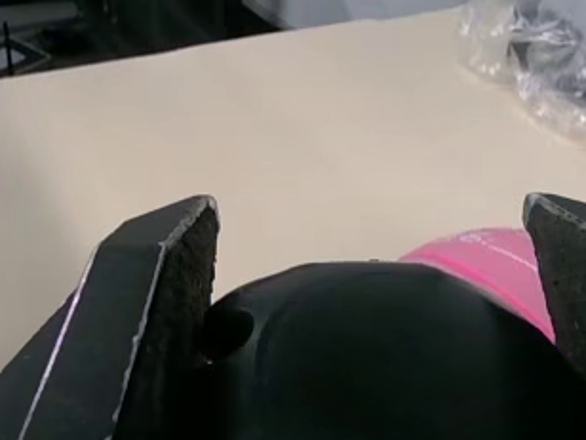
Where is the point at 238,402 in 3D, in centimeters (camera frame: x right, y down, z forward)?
(-0.5, 1.7, 7.2)

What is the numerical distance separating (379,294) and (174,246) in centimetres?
2.2

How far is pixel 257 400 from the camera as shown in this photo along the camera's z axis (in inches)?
2.79

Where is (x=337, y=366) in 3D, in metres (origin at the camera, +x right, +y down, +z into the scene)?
(0.004, 0.014, 0.073)

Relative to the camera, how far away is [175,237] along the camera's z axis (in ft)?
0.26

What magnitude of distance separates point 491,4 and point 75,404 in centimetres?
82.9

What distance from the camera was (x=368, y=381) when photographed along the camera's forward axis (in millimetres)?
72

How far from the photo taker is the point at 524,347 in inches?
3.13

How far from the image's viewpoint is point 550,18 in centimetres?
77.4

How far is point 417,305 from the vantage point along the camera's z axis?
0.08 meters

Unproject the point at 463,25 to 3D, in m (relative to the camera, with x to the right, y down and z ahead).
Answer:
(0.195, -0.222, 0.837)

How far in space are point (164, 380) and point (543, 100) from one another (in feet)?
2.38

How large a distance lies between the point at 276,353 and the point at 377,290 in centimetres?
1.4

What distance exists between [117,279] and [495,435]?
0.04 meters

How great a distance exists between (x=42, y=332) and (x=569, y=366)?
0.06 meters

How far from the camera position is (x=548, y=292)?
94 mm

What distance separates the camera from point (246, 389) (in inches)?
2.85

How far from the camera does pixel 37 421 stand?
60 millimetres
